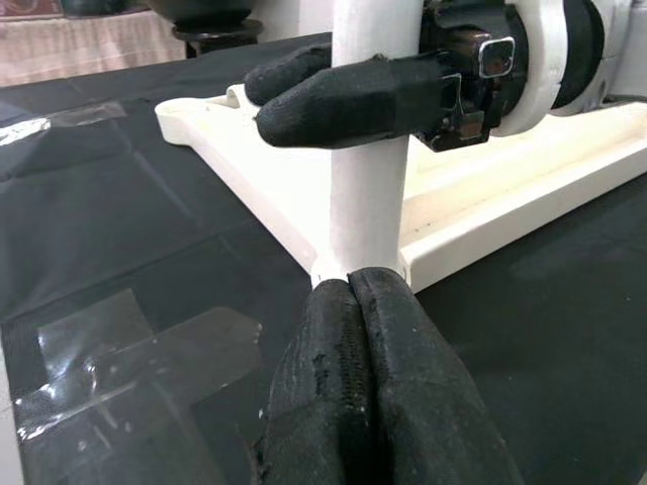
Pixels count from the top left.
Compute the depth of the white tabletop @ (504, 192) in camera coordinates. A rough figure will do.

324 mm

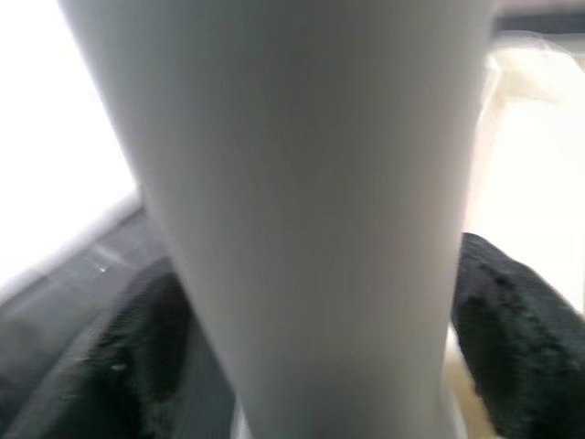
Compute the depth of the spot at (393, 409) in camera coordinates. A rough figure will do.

69 mm

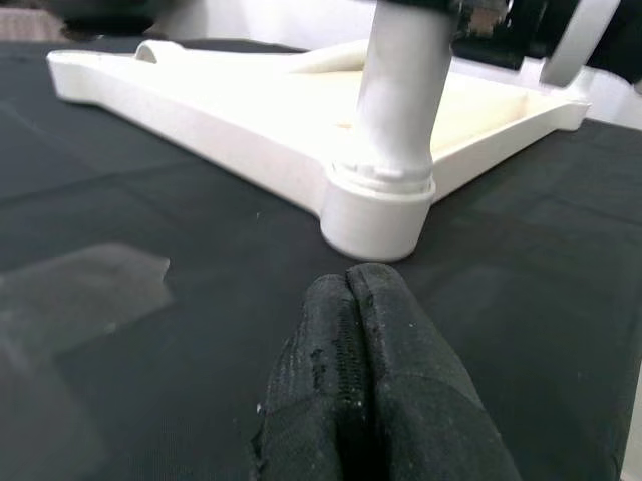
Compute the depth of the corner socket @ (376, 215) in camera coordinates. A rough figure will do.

188 mm

